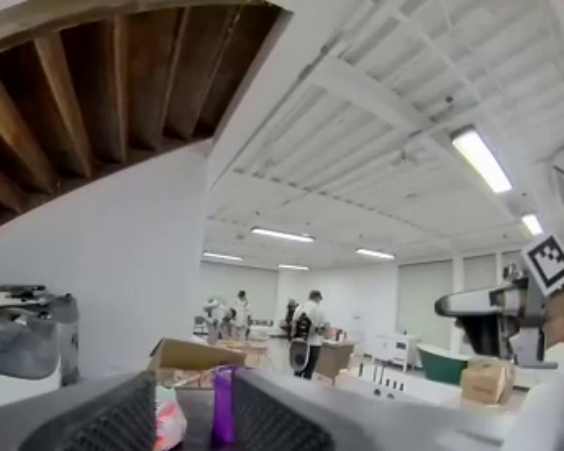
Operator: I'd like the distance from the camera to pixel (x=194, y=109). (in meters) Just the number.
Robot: 1.49
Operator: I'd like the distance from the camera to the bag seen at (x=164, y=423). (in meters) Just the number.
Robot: 0.36
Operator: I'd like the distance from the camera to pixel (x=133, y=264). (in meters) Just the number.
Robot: 1.44
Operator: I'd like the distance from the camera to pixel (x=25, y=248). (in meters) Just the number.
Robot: 1.02
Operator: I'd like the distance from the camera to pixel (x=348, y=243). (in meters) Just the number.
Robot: 5.55
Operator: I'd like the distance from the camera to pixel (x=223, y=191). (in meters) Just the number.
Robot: 3.20
